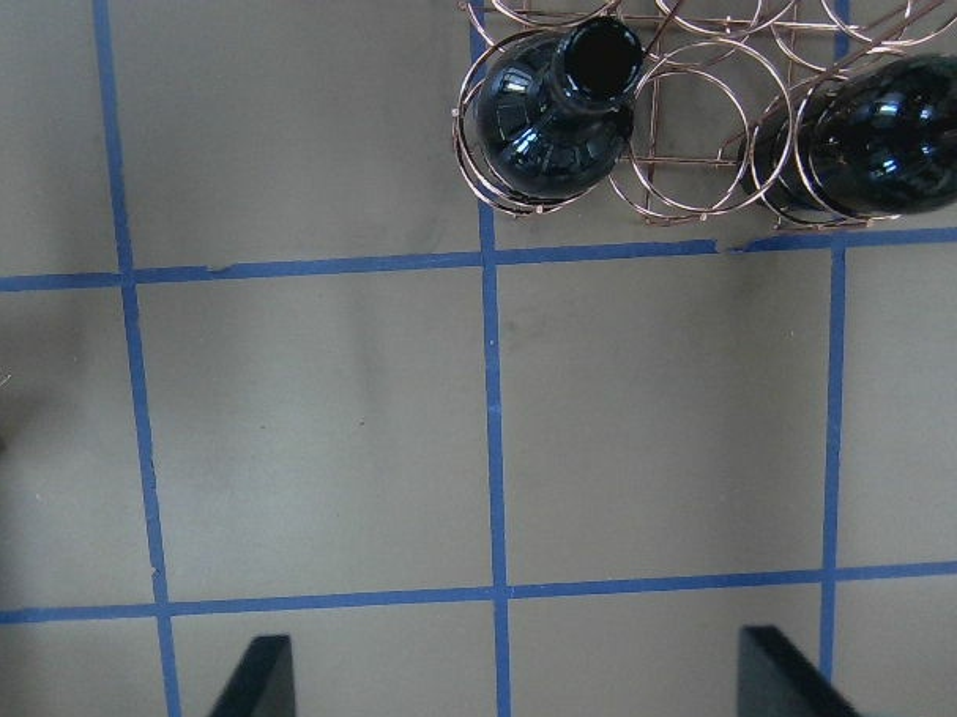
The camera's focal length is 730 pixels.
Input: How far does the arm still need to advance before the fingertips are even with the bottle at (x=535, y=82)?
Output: 6.2 inches ahead.
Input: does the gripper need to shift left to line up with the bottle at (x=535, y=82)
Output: No
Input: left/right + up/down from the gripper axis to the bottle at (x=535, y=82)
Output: Move the gripper 0.8 inches right and 6.6 inches up.
